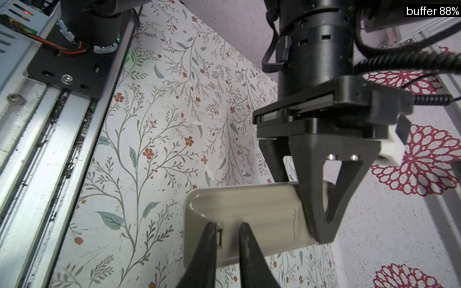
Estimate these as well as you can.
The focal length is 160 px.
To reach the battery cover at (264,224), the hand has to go right.
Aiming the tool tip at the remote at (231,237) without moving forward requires 0.3cm right and 0.8cm down.
